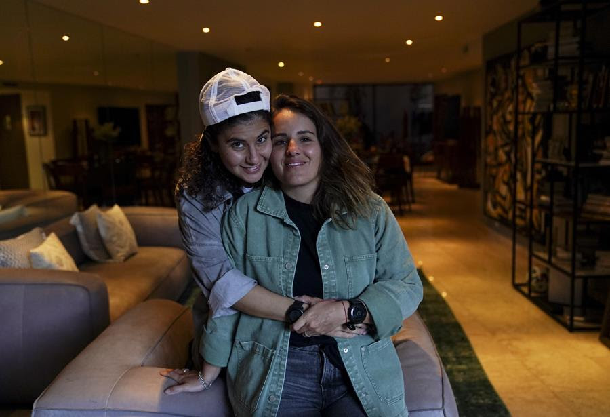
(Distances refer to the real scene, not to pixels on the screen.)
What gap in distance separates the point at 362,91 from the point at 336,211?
17631 mm

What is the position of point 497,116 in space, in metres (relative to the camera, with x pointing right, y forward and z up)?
(2.52, 7.40, 1.20)

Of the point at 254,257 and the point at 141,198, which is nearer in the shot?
the point at 254,257

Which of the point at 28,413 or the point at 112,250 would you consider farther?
the point at 112,250

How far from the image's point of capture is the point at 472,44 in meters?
8.88

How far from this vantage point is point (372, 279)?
165cm

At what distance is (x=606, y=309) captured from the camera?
3725 millimetres

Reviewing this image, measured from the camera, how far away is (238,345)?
165 cm

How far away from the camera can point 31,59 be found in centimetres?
510

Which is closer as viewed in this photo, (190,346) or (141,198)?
(190,346)

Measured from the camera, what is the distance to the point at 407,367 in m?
1.88

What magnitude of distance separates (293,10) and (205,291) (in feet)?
15.3

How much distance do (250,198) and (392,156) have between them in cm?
827

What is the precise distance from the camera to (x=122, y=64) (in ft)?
24.0

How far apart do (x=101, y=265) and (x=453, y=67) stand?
1049cm

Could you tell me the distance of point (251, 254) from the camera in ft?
5.40

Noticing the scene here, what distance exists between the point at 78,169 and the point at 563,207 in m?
4.73

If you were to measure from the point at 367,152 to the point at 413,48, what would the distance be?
3.19 metres

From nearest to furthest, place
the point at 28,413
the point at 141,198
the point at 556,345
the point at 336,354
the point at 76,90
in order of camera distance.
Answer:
the point at 336,354, the point at 28,413, the point at 556,345, the point at 76,90, the point at 141,198

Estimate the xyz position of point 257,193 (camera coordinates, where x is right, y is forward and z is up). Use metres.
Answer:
(-0.14, 1.67, 0.04)

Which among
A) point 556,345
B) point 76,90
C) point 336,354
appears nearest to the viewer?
point 336,354

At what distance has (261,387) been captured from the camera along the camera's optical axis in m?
1.56

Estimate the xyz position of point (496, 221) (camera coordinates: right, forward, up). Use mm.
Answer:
(2542, 7477, -171)
